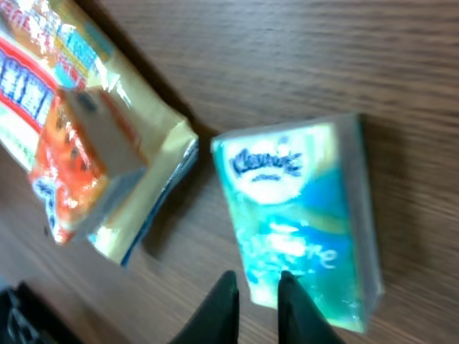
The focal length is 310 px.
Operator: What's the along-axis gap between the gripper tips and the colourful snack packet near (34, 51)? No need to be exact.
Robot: 121 millimetres
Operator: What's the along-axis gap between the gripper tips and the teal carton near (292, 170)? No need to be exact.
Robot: 21 millimetres
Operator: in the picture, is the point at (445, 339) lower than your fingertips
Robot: yes
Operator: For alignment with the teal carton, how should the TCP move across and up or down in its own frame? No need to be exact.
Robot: right: 11 millimetres, up: 29 millimetres
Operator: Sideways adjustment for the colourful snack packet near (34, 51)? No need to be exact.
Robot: left: 132 millimetres
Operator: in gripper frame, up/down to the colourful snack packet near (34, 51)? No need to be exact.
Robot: up: 60 millimetres
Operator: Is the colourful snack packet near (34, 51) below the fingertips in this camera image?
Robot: no
